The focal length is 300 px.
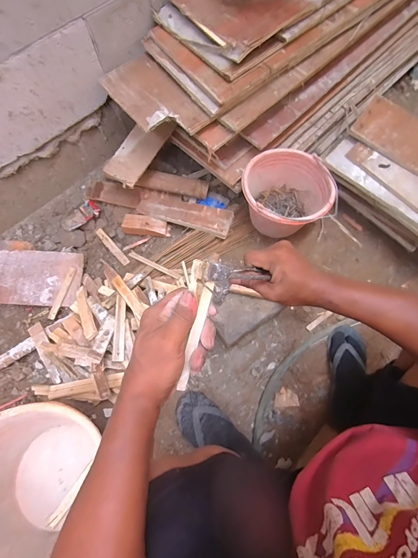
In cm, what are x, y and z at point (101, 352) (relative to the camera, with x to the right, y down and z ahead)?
(-23.1, 15.8, 63.2)

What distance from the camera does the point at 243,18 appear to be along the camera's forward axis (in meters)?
0.710

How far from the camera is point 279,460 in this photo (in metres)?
0.734

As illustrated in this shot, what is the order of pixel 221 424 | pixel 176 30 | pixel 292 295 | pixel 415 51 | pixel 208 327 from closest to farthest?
pixel 208 327, pixel 292 295, pixel 221 424, pixel 176 30, pixel 415 51

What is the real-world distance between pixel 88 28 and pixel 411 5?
3.539 feet

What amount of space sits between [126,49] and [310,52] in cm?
50.1

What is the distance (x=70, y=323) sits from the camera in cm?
75.6

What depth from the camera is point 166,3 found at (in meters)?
0.795

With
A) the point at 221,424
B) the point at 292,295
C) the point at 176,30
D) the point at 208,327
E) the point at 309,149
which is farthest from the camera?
the point at 309,149

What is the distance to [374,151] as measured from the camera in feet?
2.775

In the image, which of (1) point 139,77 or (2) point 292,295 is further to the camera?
(1) point 139,77

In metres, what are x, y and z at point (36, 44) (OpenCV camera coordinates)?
(-0.398, -0.542, 0.682)

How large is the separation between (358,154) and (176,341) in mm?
838

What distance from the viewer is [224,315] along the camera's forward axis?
0.751 metres

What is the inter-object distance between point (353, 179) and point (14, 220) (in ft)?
3.431

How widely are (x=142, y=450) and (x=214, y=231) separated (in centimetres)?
70.5

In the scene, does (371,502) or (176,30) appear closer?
(371,502)

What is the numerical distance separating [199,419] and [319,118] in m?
0.992

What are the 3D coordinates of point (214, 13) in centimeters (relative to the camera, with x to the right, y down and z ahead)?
(1.3, -66.8, 74.2)

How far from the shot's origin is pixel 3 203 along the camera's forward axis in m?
0.889

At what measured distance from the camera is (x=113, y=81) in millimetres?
799

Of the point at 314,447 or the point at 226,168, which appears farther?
the point at 226,168

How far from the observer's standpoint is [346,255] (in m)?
0.938
